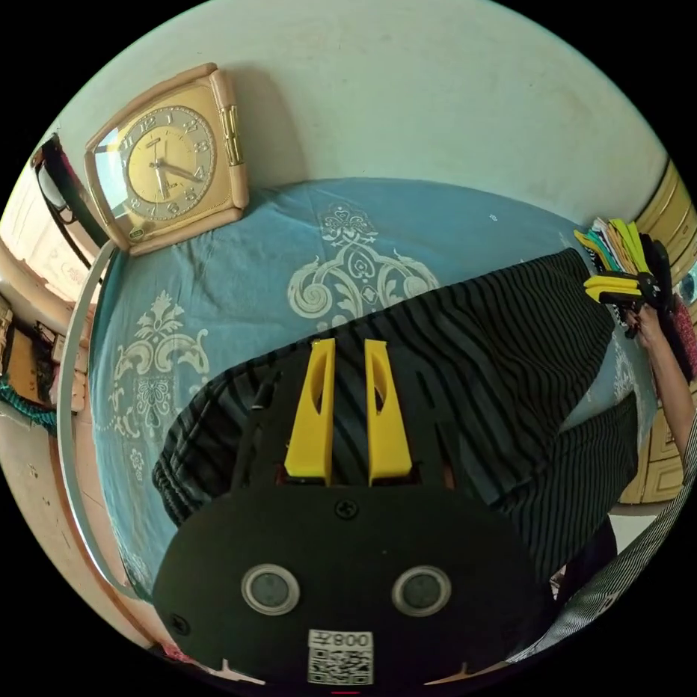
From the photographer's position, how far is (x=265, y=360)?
0.262 m

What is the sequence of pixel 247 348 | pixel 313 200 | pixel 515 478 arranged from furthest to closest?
1. pixel 313 200
2. pixel 247 348
3. pixel 515 478

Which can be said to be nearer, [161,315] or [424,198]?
[161,315]

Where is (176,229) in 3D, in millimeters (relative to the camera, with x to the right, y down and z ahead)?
(-437, -303, 374)

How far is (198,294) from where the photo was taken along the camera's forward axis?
1.105 feet

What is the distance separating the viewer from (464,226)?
41.3 centimetres

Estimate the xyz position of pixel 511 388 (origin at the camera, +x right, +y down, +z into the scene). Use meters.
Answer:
(0.239, 0.058, 0.252)

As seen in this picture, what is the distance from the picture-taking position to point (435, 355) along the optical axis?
0.282 meters

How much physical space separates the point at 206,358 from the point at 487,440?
1.429 feet

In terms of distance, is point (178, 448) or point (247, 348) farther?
point (247, 348)

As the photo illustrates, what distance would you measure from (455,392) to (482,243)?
0.373m

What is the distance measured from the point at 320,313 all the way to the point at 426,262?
0.744ft

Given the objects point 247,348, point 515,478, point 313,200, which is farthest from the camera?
point 313,200

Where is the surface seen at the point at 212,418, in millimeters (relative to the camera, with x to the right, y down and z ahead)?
(-165, 85, 217)

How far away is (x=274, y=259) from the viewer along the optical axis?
1.192 ft

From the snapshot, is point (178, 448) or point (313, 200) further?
point (313, 200)

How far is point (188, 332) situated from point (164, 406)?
13.7 centimetres

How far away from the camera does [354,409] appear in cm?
23.9

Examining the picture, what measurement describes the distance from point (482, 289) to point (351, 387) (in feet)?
0.976

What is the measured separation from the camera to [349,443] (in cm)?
22.7

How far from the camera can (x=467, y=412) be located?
248mm

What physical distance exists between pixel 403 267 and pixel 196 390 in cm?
41.5

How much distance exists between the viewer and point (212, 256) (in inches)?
14.41
